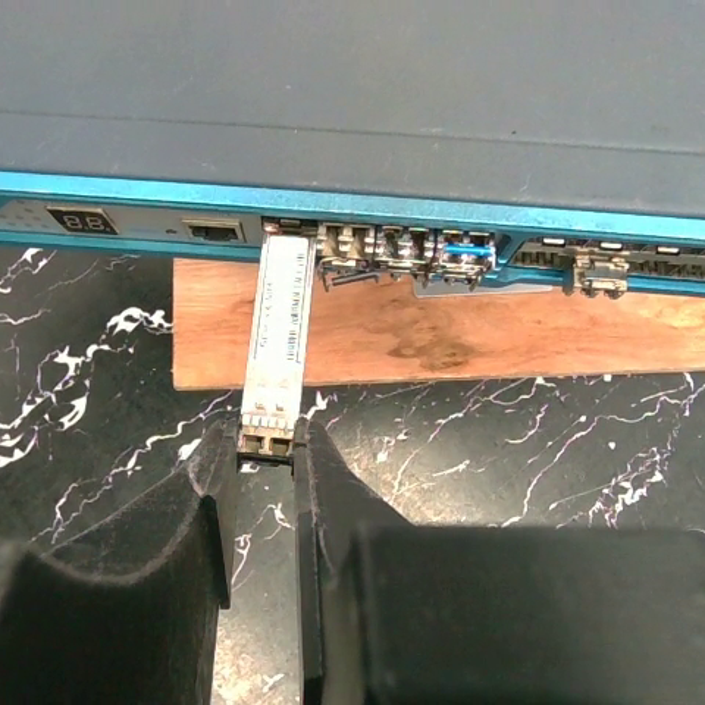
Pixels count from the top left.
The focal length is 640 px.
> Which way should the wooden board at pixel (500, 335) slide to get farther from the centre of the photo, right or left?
right
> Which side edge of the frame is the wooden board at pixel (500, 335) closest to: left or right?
right
